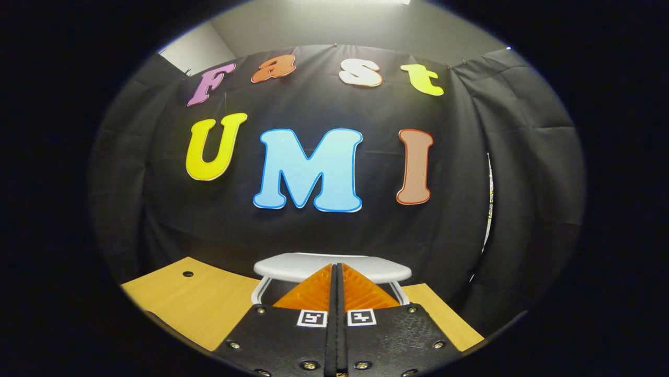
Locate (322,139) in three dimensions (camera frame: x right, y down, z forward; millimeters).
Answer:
(-46, -197, 504)

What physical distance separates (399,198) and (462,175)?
31.0 cm

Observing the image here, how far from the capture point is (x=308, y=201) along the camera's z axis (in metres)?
0.507

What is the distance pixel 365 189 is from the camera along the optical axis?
0.517 m

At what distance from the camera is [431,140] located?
526 mm

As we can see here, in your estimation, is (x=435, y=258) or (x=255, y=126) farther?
(x=435, y=258)

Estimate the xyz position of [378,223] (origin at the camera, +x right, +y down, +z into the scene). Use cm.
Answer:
(14.0, 11.4, 54.4)

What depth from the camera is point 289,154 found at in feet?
1.642

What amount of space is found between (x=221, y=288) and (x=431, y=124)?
3.483 feet

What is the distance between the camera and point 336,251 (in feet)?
1.778

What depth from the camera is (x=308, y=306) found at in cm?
7.7

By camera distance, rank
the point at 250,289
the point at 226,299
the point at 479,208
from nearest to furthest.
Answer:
the point at 226,299 → the point at 250,289 → the point at 479,208

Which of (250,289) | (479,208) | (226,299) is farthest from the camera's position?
(479,208)

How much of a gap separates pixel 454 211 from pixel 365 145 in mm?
460

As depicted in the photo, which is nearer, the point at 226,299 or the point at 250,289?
the point at 226,299

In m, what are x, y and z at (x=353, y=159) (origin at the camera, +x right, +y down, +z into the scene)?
(0.052, -0.120, 0.505)

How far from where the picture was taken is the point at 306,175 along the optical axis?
0.499 meters

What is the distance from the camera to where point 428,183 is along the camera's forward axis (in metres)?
0.549

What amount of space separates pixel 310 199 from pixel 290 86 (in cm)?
51.0

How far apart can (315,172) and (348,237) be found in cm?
26.4

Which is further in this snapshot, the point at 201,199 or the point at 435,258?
the point at 435,258

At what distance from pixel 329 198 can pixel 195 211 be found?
546mm

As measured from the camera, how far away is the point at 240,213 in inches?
19.99
